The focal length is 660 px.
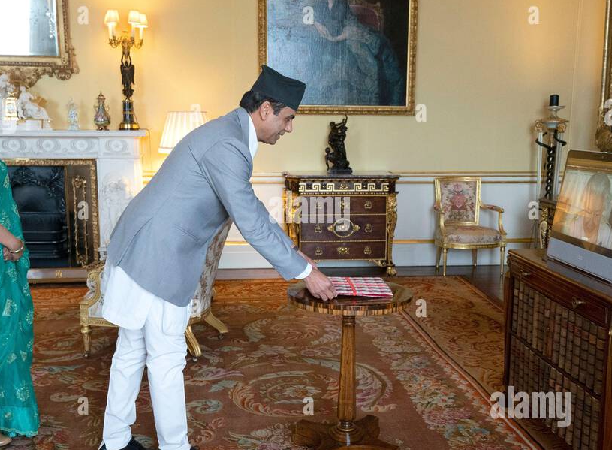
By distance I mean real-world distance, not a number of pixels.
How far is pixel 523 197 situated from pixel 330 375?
4.53 meters

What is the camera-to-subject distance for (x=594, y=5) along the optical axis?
294 inches

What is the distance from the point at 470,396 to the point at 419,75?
4.50 metres

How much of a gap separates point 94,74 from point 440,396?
202 inches

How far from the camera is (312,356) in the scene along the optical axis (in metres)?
4.61

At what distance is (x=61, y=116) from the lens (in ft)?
23.3

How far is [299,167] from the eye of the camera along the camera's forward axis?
7499 millimetres

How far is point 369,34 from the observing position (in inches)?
287

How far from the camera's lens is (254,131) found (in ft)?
9.22

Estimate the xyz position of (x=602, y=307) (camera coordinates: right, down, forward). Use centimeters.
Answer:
(121, 34, 268)

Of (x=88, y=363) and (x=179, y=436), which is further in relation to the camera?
(x=88, y=363)

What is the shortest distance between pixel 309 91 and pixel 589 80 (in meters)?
3.22

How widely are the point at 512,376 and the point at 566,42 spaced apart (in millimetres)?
5254

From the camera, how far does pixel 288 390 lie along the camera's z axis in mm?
4012

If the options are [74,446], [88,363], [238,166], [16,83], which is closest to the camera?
[238,166]

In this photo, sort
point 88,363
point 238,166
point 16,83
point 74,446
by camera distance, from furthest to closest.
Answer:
point 16,83, point 88,363, point 74,446, point 238,166

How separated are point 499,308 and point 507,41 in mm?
3355

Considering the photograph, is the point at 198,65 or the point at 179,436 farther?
the point at 198,65

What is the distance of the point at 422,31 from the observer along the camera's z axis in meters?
7.42

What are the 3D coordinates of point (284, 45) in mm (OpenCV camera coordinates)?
(-229, -1947, 7222)

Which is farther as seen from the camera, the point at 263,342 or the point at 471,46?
the point at 471,46

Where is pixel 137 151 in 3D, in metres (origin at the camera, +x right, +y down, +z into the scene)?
(-1.76, -0.76, 6.89)

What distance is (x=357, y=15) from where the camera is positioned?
7.26 metres
